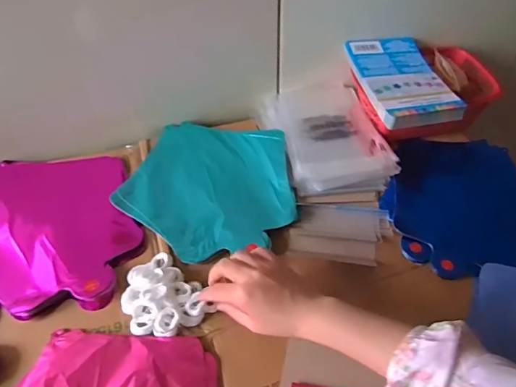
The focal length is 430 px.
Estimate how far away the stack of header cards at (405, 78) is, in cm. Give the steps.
Opposite edges: (345, 42), (462, 119)
True size ≈ 19.8 cm
Apparent size = √((462 − 345)² + (119 − 42)²) = 140 px
Distance from the camera = focal length × true size / apparent size = 430 × 19.8 / 140 = 60.8 cm
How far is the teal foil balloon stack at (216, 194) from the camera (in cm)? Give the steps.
Opposite edges: (110, 196), (295, 196)
True size ≈ 25.7 cm
Apparent size = 295 − 110 = 185 px
Distance from the camera = focal length × true size / apparent size = 430 × 25.7 / 185 = 59.7 cm
